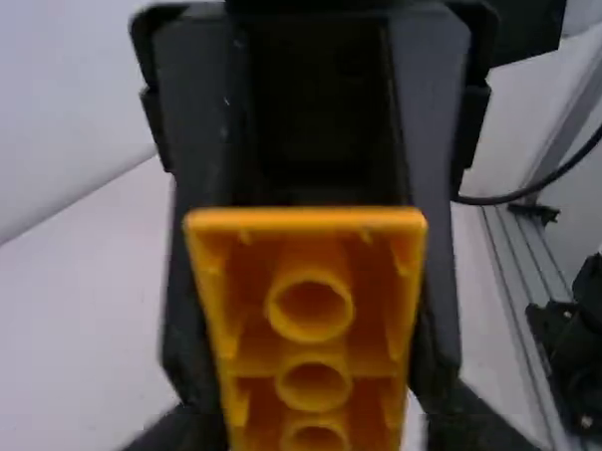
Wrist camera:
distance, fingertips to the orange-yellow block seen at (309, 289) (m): 0.04
